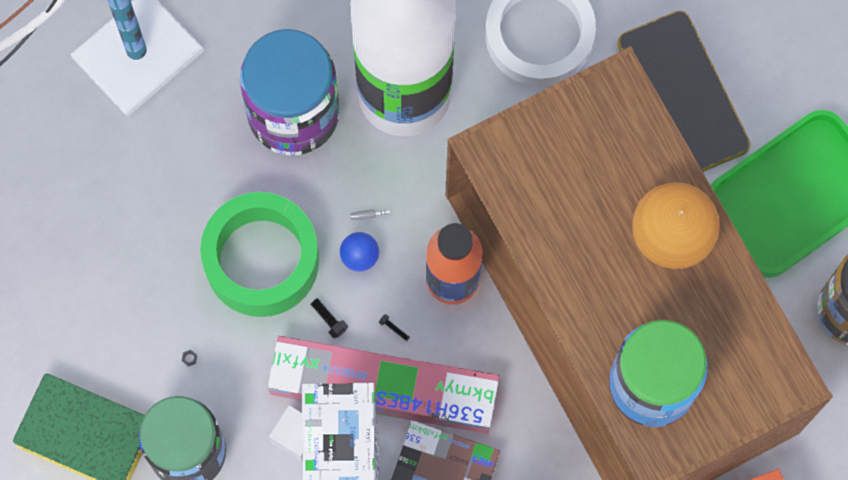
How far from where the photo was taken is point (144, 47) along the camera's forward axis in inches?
87.65

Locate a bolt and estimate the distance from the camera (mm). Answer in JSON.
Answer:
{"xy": [393, 327], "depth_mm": 2187}

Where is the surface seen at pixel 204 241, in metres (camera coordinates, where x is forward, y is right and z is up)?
(2.164, -0.196, -0.001)

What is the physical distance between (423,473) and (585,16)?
1.484 ft

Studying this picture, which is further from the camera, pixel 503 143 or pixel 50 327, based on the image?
pixel 50 327

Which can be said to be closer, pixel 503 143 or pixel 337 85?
pixel 503 143

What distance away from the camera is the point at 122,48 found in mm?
2243

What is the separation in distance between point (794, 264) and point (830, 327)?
0.072m

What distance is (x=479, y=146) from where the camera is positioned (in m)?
2.047

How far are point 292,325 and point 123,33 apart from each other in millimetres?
303

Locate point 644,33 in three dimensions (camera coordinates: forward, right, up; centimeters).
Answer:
(225.6, 20.5, 19.2)

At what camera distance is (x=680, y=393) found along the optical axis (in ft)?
6.215

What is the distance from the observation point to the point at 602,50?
2.260m

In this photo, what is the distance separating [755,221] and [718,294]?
0.218m

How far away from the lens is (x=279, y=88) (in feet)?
6.954

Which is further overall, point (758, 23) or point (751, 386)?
point (758, 23)

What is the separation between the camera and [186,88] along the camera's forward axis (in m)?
2.250

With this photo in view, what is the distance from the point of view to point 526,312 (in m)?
2.193

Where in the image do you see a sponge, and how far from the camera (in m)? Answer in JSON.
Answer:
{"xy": [80, 431], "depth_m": 2.137}
